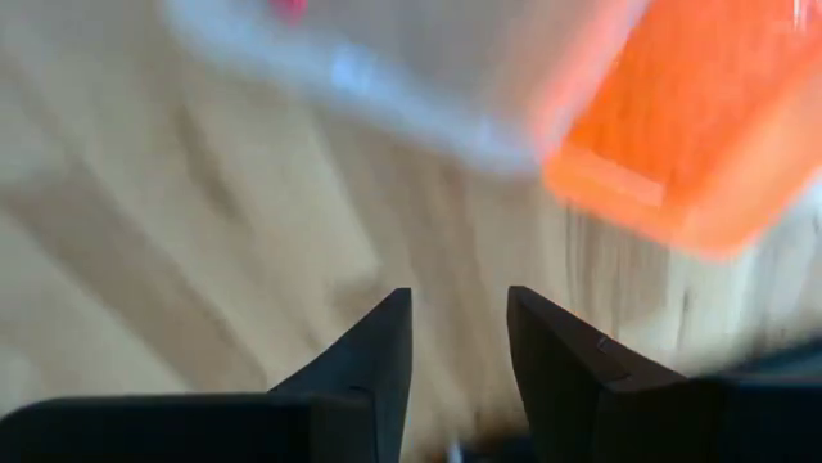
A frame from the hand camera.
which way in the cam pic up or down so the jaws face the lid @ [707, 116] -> up
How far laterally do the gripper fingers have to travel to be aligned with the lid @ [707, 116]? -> right: 5.2 in
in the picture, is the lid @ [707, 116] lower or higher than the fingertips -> higher
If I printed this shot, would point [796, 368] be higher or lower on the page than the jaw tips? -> lower
